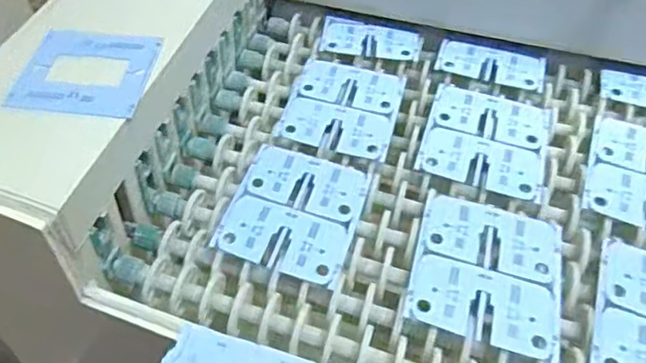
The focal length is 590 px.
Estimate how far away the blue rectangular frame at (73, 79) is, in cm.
50.5
